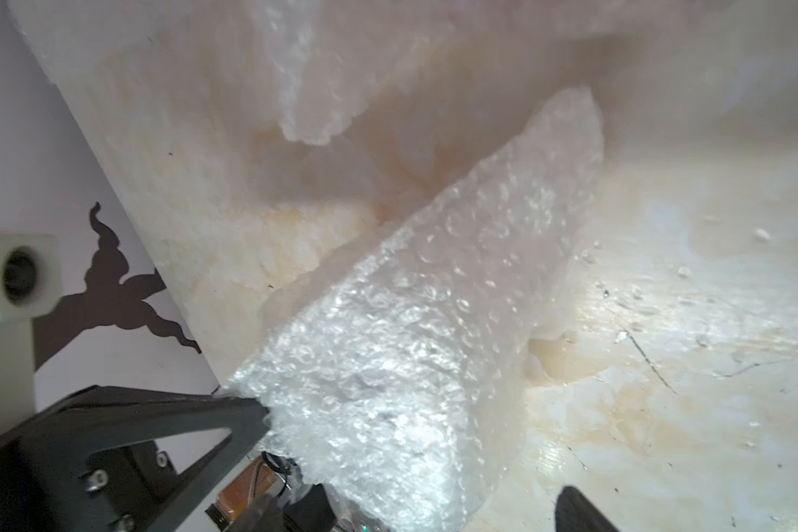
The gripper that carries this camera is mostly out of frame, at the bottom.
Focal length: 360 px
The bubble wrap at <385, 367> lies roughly 46 mm from the fingertips.
